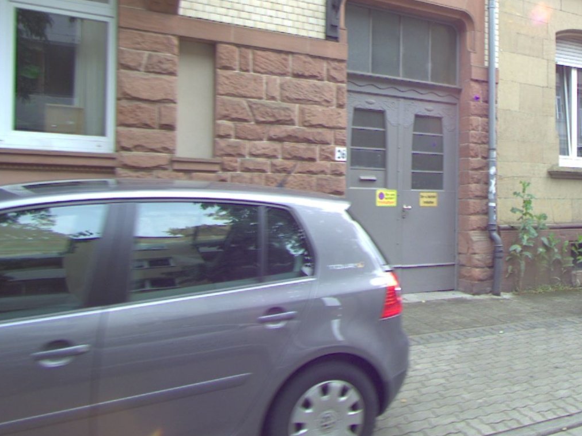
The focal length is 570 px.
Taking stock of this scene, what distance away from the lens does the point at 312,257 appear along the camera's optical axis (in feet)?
9.91

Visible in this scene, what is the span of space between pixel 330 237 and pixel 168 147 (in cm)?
332

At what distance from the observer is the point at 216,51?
6.13 meters

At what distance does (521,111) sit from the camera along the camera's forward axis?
7.77 meters

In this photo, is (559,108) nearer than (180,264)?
No

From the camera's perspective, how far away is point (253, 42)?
20.5 ft

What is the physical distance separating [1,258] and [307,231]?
1.90 m

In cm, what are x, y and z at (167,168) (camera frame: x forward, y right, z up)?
(599, -122, 48)

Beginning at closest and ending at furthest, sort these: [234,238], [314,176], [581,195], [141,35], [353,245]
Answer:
[353,245] → [234,238] → [141,35] → [314,176] → [581,195]

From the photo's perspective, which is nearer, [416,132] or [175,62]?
[175,62]

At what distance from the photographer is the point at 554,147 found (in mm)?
8746

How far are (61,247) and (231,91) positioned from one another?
2.85 m

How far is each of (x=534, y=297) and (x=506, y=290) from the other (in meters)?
0.47

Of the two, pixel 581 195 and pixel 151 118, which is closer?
pixel 151 118

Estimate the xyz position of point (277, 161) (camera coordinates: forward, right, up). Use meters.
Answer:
(6.43, -0.14, 0.61)

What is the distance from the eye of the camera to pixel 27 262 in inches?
147

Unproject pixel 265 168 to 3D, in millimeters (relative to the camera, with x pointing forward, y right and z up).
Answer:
(6377, -271, 529)

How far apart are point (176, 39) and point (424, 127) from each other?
411 centimetres

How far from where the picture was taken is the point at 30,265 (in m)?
3.87

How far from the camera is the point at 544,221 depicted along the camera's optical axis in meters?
7.94

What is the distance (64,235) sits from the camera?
378 centimetres

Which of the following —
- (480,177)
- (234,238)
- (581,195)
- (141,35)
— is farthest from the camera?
(581,195)

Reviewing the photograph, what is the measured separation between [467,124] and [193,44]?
3647 millimetres
